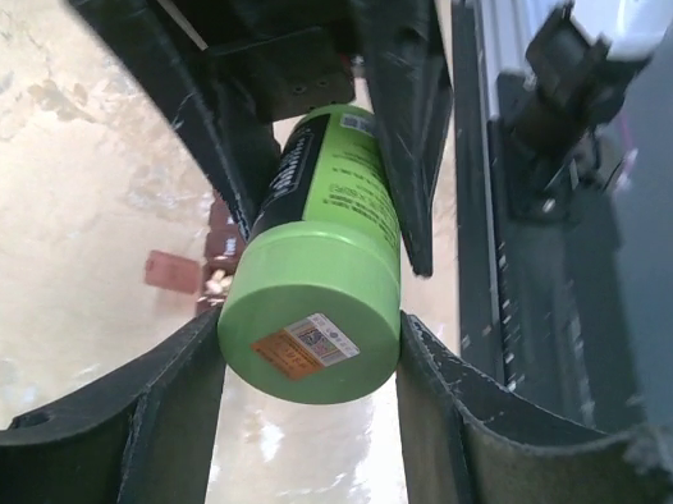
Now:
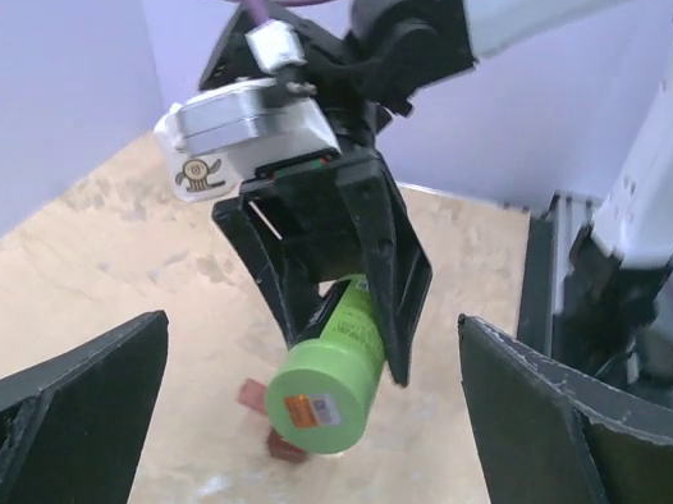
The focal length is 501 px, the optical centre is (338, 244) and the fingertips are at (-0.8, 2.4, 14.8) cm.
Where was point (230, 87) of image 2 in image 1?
out of view
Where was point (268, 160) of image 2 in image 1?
out of view
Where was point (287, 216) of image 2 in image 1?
[213, 1]
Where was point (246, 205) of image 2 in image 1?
out of view
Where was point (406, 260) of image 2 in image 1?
[429, 71]
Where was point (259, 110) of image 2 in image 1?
out of view
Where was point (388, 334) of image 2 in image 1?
[409, 199]
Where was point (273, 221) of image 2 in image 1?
[187, 13]
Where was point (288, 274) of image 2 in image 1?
[226, 110]
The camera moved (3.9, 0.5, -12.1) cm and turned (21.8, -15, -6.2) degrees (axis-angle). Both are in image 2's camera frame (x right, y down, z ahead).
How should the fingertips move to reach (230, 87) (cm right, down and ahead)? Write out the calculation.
In image 1: out of view, so can't triangulate
Estimated depth ≈ 21.6 cm
Right of the camera = (x - centre x) · depth / focal length = (230 - 338) · 21.6 / 501 = -4.7 cm
Down from the camera = (y - centre y) · depth / focal length = (87 - 244) · 21.6 / 501 = -6.8 cm
Offset = (right, down, depth) - fingertips = (-4.7, -6.8, 21.6) - (-0.8, 2.4, 14.8) = (-3.9, -9.2, 6.8) cm
Would closing now pinch that exact spot? no
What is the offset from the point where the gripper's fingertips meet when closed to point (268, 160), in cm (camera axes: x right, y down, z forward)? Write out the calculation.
In image 1: out of view, so can't triangulate
Estimated depth ≈ 26.9 cm
Right of the camera = (x - centre x) · depth / focal length = (268 - 338) · 26.9 / 501 = -3.8 cm
Down from the camera = (y - centre y) · depth / focal length = (160 - 244) · 26.9 / 501 = -4.5 cm
Offset = (right, down, depth) - fingertips = (-3.8, -4.5, 26.9) - (-0.8, 2.4, 14.8) = (-3.0, -6.9, 12.1) cm
Would closing now pinch that exact spot? no
